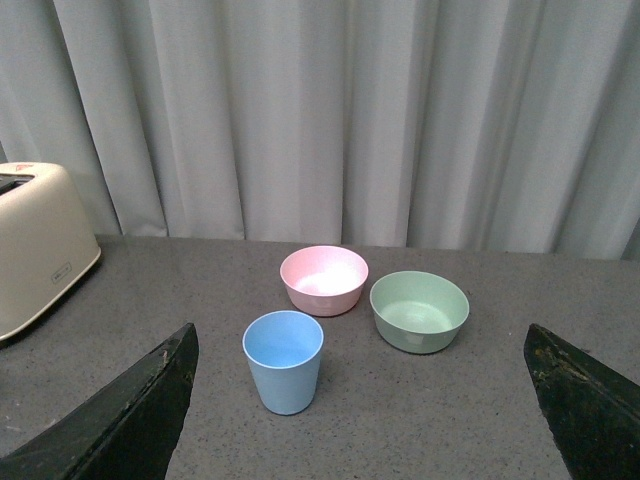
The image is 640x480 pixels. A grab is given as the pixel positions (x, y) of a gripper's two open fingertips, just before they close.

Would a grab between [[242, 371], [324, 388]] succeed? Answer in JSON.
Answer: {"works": true}

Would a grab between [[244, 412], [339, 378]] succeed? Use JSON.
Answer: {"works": false, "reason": "slips"}

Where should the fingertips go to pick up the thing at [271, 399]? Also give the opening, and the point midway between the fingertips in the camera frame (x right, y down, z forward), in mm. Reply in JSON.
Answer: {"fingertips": [[242, 386], [330, 373]], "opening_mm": 82, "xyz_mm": [-31, 126, 370]}

